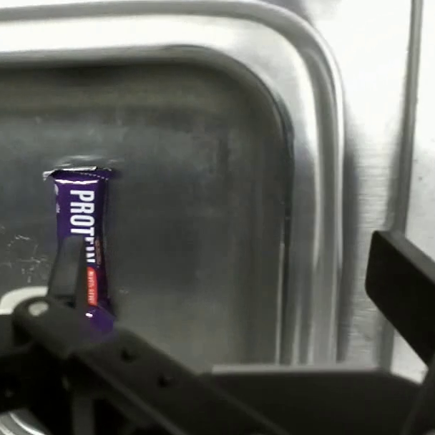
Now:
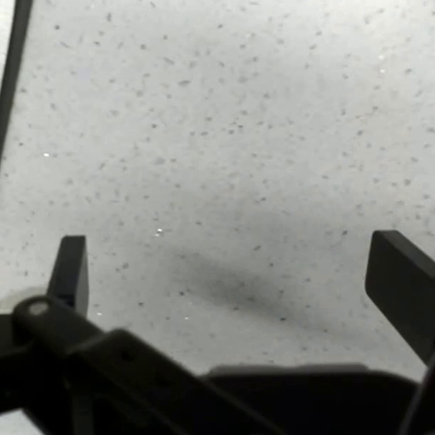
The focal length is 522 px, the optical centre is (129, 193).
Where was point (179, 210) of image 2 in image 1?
out of view
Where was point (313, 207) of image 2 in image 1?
out of view
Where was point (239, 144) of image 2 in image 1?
out of view
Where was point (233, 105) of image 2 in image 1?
out of view
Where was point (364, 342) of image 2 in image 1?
out of view
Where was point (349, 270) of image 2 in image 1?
out of view
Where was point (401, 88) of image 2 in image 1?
out of view
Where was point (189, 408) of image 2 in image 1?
on the gripper
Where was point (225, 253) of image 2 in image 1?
out of view
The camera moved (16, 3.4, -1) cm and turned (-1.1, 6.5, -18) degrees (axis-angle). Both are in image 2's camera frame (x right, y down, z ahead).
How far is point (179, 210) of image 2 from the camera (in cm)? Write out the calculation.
Match in image 1: out of view, so can't triangulate
Depth ≈ 25.0 cm
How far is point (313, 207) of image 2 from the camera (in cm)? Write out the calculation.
Match in image 1: out of view, so can't triangulate
Depth ≈ 24.2 cm
